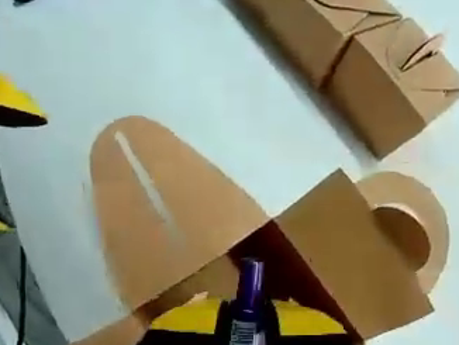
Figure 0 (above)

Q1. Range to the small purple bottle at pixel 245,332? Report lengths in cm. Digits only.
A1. 10.3

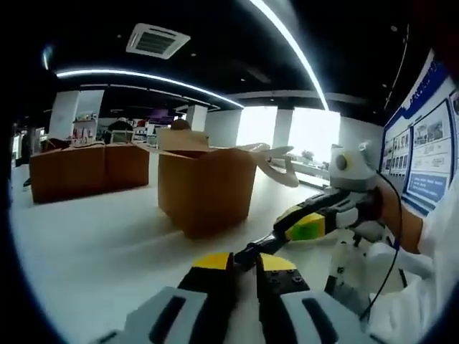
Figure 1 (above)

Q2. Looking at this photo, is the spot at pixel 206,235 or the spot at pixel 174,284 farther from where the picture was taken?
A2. spot at pixel 206,235

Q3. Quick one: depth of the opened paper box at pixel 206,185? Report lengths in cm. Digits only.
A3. 14.3

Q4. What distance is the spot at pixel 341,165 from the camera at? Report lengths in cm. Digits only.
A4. 19.3

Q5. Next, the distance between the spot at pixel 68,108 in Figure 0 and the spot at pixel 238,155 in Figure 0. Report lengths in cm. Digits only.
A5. 18.0

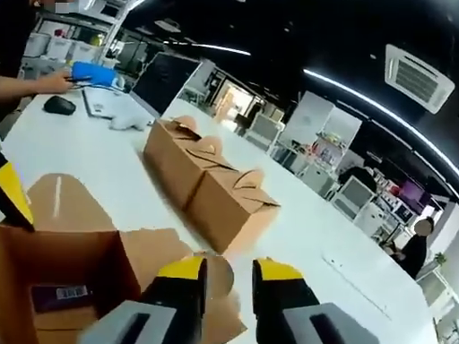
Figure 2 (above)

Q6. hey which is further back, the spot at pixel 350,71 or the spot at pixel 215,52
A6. spot at pixel 215,52

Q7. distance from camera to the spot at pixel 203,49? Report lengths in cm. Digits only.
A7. 473.6

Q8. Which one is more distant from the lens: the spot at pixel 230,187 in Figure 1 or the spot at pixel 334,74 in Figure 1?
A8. spot at pixel 334,74 in Figure 1

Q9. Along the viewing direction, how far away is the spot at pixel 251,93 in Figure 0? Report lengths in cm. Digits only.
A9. 28.4

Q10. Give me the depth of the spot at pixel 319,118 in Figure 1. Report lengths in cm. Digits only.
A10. 385.9

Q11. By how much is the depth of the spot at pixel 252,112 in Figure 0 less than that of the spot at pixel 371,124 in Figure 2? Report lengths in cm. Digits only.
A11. 378.7

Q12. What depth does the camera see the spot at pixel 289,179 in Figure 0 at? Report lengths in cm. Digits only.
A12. 25.9

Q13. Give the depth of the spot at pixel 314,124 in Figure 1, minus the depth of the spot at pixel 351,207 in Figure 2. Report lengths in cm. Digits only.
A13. 177.7

